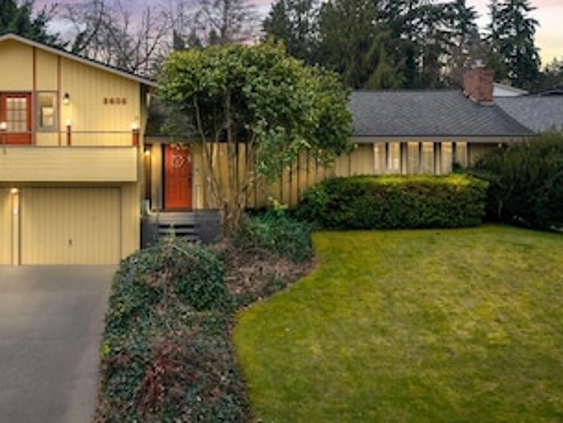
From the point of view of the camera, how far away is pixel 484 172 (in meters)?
20.7

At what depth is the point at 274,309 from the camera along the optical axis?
1341 cm

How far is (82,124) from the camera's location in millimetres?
18230

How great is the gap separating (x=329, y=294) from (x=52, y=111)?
8.76 metres

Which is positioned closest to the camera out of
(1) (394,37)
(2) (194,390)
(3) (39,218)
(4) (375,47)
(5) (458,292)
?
(2) (194,390)

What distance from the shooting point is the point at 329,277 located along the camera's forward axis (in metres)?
15.1

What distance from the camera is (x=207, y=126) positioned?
1809 centimetres

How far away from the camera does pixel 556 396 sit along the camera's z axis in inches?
409

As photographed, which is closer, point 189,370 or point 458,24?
point 189,370

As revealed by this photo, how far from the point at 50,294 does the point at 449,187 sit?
10364 mm

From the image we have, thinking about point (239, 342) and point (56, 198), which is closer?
point (239, 342)

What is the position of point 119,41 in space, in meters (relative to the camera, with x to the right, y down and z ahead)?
(-9.11, -9.51, 40.86)

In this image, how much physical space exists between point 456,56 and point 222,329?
4481 centimetres

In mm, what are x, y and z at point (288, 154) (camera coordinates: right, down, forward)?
(144, -1289, 16812)

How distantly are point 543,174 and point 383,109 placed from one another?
6.27 m

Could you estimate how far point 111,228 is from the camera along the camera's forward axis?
60.1 ft

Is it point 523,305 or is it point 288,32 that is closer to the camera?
point 523,305

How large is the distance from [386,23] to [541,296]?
37878 mm

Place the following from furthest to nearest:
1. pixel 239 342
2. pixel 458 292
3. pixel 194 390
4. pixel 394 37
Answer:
1. pixel 394 37
2. pixel 458 292
3. pixel 239 342
4. pixel 194 390

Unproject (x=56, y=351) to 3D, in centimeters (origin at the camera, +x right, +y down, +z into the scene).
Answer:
(-368, 229, 1174)

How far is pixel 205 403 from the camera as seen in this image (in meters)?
9.08

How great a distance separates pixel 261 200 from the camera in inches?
817

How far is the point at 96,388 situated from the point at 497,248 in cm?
1010
